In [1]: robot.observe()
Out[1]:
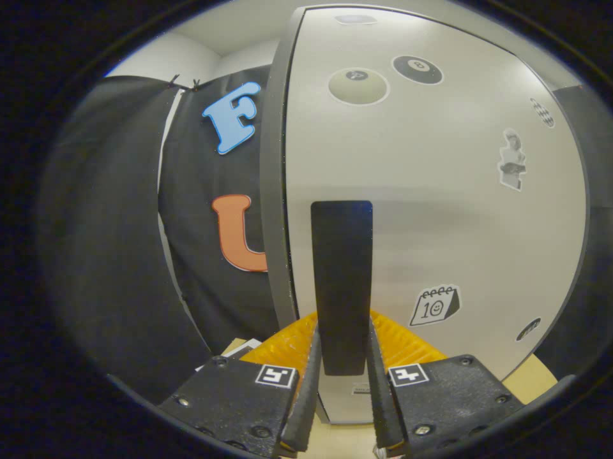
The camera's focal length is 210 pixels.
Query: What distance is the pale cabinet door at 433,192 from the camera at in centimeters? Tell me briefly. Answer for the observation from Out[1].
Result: Roughly 12.0 centimeters from the viewpoint.
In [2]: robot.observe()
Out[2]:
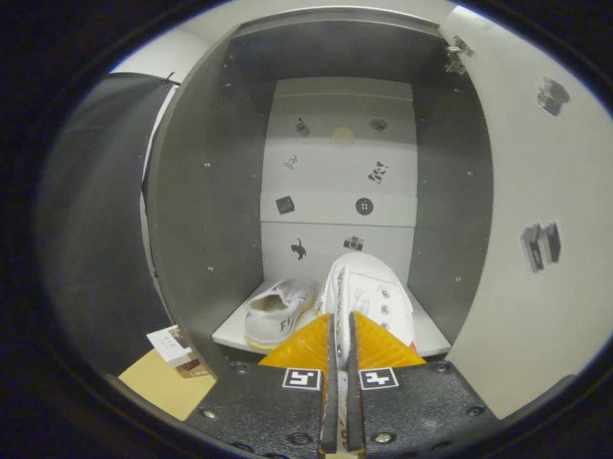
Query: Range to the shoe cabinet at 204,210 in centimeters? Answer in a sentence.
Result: It's 26.2 centimeters away.
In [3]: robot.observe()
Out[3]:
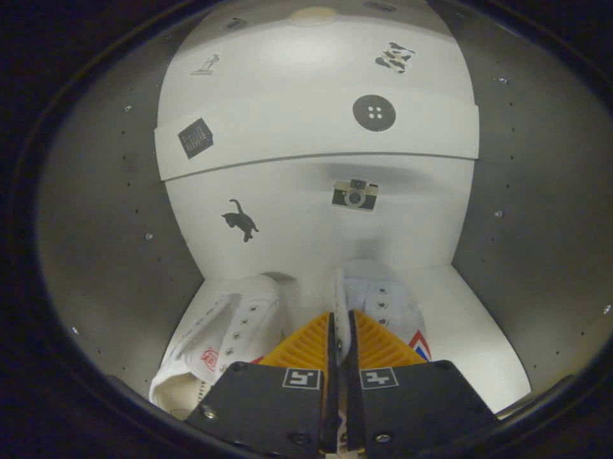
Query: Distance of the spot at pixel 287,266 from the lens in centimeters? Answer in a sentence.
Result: It's 23.4 centimeters away.
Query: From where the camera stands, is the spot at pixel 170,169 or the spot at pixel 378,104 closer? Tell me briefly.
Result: Closer: the spot at pixel 378,104
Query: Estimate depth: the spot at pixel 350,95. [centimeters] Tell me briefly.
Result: 13.9 centimeters or so.
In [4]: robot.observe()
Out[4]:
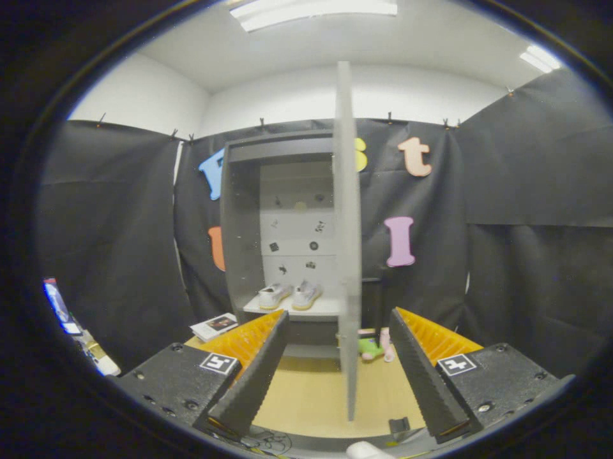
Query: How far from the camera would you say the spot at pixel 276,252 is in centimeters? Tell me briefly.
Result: Close to 82.6 centimeters.
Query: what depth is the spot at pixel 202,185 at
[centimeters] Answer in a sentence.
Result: Its depth is about 119.2 centimeters.
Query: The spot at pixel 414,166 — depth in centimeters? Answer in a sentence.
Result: The spot at pixel 414,166 sits about 101.3 centimeters away.
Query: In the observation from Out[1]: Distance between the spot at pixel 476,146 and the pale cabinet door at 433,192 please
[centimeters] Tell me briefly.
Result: Roughly 6.4 centimeters.
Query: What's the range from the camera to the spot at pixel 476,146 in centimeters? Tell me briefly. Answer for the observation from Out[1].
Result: About 10.5 centimeters.
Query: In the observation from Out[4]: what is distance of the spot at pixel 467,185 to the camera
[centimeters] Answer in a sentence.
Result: The spot at pixel 467,185 sits about 88.7 centimeters away.
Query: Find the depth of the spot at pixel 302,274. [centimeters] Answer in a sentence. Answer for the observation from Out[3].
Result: It's roughly 23.8 centimeters from the lens.
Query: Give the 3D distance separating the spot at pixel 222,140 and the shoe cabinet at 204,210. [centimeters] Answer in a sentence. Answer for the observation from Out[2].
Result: That's roughly 13.0 centimeters.
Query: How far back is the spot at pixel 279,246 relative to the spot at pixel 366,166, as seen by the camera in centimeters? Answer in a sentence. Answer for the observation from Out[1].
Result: The spot at pixel 279,246 is farther by 2.0 centimeters.
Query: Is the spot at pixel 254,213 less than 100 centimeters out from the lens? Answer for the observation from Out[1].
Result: yep
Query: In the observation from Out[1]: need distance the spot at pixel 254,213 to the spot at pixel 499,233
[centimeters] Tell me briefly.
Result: Approximately 68.6 centimeters.
